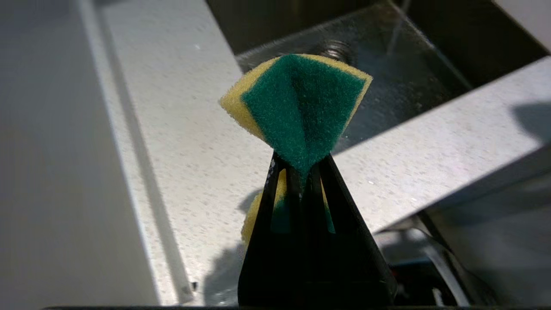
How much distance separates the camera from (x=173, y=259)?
0.913 ft

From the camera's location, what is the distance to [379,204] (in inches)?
12.49

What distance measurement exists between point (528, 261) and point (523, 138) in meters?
0.60

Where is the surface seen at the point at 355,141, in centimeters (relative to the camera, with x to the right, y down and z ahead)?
(17.2, -3.9, 60.6)

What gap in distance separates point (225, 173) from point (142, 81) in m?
0.18

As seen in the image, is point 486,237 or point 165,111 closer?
point 165,111

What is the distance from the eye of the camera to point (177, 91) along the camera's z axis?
38.0 centimetres

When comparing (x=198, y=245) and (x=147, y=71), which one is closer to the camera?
(x=198, y=245)

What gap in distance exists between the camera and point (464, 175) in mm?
328

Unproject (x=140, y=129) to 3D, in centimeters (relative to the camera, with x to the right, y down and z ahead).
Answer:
(-17.3, -3.7, 35.3)

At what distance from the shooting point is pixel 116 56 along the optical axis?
392mm

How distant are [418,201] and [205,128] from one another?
0.884 ft

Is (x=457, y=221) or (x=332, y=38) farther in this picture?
(x=457, y=221)

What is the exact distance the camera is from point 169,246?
0.28m

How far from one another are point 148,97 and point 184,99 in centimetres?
4.9

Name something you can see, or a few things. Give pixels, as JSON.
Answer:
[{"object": "green-and-yellow sponge", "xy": [301, 98]}]

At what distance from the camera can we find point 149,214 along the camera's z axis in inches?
10.85

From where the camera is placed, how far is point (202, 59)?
0.40 meters
